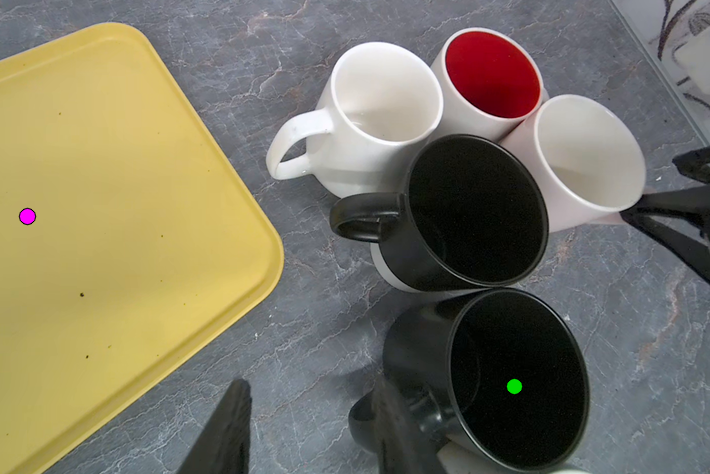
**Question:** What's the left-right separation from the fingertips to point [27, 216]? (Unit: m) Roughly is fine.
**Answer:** 0.21m to the left

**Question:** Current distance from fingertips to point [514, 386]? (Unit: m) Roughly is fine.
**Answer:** 0.19m

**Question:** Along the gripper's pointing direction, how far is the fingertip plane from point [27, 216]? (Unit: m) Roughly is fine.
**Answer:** 0.16m

